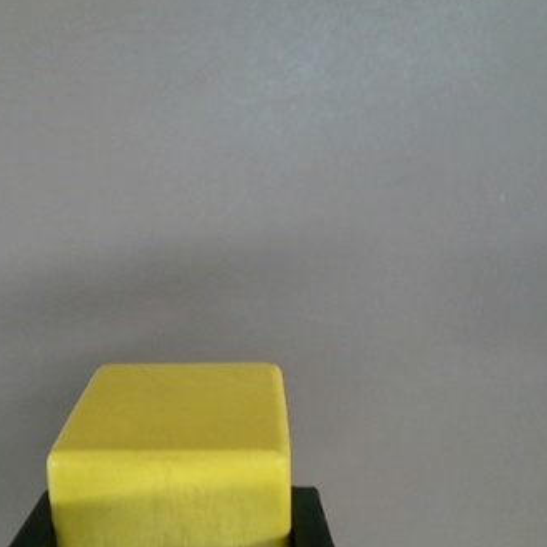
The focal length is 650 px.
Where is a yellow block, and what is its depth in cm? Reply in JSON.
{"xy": [172, 456], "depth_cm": 12.9}
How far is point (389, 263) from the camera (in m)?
0.338
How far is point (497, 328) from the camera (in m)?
0.343
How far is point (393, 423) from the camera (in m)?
0.354
